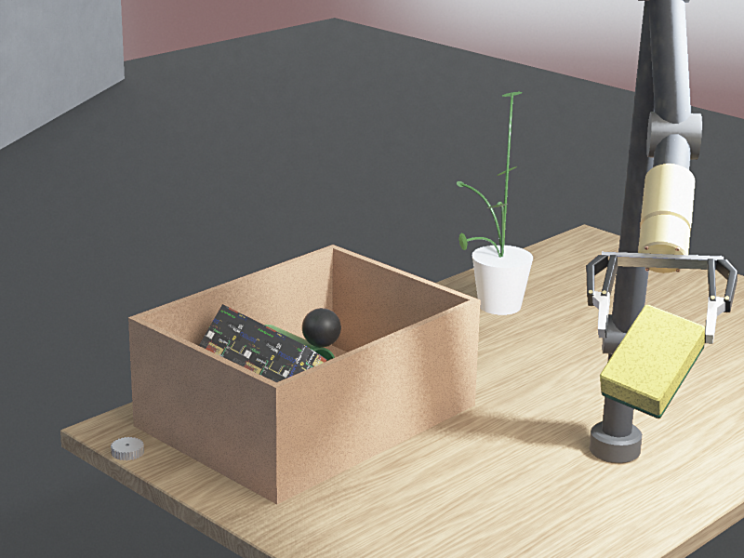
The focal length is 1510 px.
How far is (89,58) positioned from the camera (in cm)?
679.9

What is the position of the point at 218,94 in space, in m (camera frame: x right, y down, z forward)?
(-0.708, -0.850, 6.951)

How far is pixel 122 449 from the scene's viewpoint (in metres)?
2.069

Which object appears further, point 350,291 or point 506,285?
point 506,285

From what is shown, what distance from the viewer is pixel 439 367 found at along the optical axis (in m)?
2.144

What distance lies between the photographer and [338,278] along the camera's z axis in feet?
7.735

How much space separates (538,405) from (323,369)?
42.6cm

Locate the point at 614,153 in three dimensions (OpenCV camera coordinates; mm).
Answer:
(1001, -517, 6238)

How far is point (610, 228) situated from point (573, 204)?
0.271 metres

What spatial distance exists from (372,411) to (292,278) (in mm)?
324

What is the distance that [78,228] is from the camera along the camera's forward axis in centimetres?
533.3

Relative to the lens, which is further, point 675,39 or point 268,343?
point 268,343

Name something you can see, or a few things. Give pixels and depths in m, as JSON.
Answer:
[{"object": "gear", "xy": [127, 448], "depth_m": 2.071}, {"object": "sponge", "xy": [652, 361], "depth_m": 1.585}]

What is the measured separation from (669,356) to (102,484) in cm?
238.3

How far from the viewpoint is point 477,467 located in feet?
6.781

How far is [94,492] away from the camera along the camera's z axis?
12.074ft

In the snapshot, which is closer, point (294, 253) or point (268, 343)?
point (268, 343)

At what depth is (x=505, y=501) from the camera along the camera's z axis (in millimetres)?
1985
